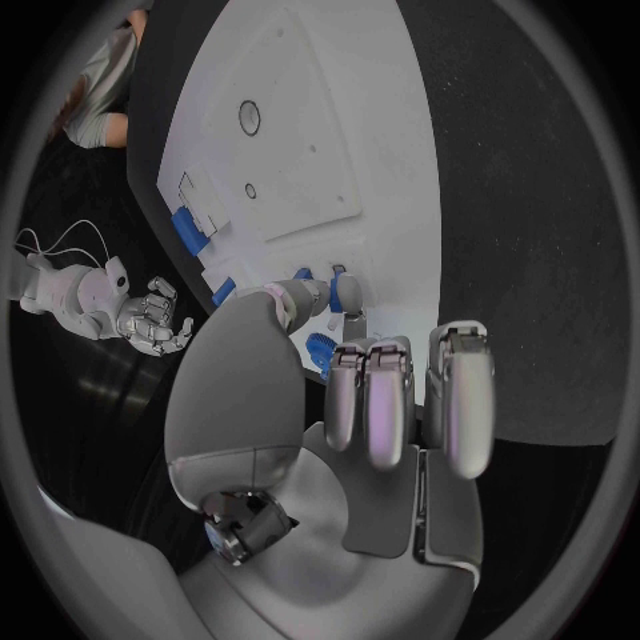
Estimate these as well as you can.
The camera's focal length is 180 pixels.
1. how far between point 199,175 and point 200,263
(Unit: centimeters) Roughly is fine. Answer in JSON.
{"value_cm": 21}
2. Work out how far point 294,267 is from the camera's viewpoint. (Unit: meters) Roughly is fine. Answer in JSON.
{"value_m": 0.17}
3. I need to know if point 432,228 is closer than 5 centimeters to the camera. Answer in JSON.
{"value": false}
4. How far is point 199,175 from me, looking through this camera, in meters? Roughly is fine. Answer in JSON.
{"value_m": 0.14}
